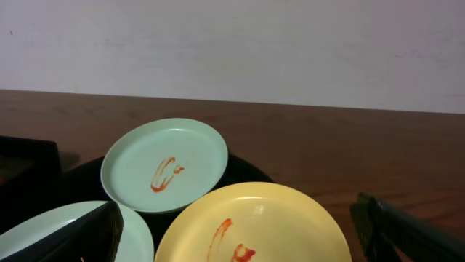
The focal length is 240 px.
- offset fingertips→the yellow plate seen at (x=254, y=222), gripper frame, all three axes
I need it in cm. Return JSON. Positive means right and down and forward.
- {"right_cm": 2.8, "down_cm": 14.3, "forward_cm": 13.6}
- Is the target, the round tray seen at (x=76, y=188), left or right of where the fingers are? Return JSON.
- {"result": "left"}
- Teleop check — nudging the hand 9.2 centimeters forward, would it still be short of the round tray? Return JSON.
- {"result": true}
